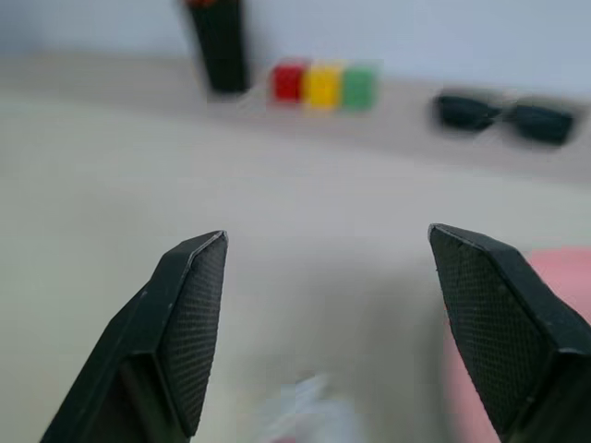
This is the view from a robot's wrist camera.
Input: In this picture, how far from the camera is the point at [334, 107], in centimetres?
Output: about 39.5cm
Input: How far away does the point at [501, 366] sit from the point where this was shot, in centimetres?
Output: about 6.8cm
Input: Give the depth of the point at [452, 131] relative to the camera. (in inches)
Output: about 13.6in
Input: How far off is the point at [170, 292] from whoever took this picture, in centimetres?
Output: about 6.7cm
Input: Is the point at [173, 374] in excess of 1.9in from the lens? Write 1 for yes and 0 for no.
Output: 1
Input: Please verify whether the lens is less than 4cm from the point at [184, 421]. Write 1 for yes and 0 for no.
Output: 0
